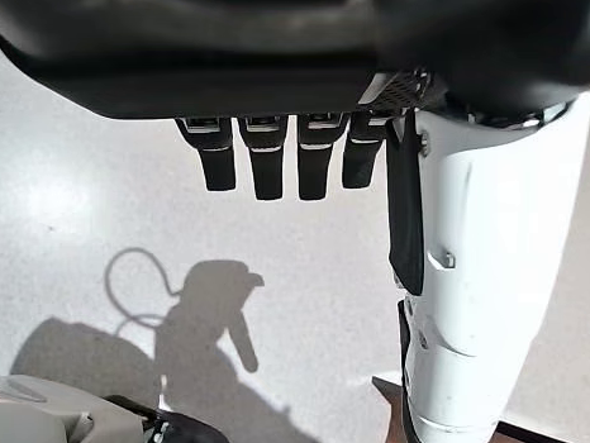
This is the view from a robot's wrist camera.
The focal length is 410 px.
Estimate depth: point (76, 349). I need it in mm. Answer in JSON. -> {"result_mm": 493}
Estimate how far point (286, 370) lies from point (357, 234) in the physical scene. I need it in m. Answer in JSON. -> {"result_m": 0.235}
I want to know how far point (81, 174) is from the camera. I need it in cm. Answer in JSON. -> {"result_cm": 58.4}
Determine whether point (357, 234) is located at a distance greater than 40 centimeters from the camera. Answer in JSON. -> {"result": true}
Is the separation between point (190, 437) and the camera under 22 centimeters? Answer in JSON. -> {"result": false}
